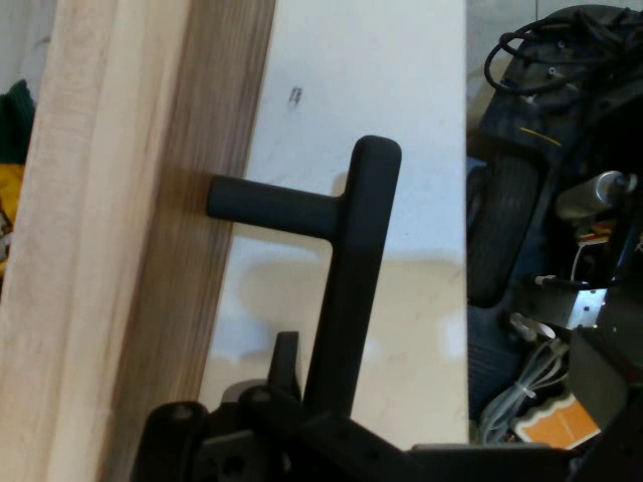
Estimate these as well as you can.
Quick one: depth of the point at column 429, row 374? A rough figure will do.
25 cm

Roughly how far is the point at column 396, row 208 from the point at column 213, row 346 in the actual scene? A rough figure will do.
9 cm

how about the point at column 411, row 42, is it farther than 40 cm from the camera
no

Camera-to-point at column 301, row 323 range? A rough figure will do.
25 cm

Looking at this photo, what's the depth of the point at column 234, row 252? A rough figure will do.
25 cm

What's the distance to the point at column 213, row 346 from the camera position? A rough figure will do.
25 cm

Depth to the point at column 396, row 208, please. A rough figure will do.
25 cm

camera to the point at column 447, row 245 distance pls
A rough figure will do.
25 cm

